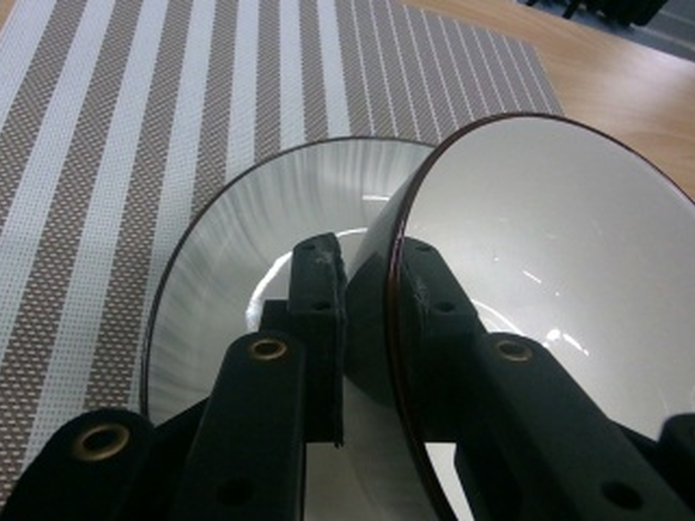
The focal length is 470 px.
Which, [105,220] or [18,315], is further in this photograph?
[105,220]

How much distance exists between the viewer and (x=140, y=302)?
145 mm

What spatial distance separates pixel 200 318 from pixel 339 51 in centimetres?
18.6

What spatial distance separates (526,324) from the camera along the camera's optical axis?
0.181 m

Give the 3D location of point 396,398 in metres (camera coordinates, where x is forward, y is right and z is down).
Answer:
(0.077, 0.008, 0.022)

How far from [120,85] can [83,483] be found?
0.593ft

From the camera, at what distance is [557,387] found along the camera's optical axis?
0.214 feet

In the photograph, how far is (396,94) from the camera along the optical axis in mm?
253

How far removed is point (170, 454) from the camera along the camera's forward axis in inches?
2.44

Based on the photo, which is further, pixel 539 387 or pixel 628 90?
pixel 628 90

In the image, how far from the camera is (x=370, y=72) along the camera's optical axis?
255mm

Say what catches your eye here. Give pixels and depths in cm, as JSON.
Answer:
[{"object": "shallow plate", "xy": [259, 272], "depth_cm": 15.5}]

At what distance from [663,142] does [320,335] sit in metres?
0.351

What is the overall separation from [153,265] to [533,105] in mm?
252

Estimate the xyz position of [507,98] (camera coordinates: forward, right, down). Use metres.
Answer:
(0.292, 0.096, -0.098)

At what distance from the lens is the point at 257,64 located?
0.226 meters

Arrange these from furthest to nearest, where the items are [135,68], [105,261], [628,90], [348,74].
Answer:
1. [628,90]
2. [348,74]
3. [135,68]
4. [105,261]

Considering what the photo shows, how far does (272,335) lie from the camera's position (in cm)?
7.6
